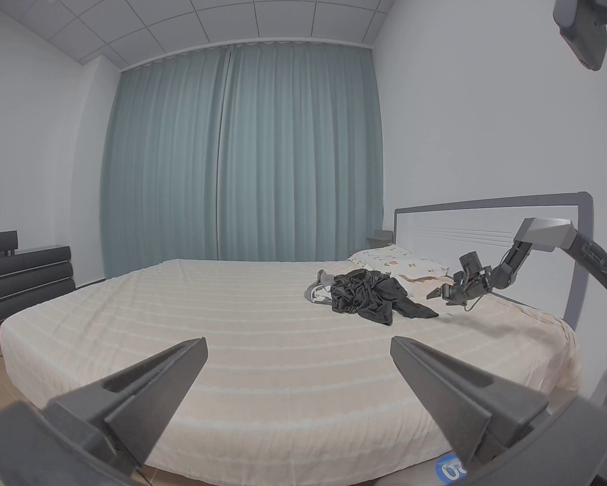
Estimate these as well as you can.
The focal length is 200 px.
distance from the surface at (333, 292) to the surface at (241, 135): 6ft.
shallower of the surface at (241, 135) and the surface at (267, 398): The surface at (267, 398).
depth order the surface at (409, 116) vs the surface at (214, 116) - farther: The surface at (214, 116).
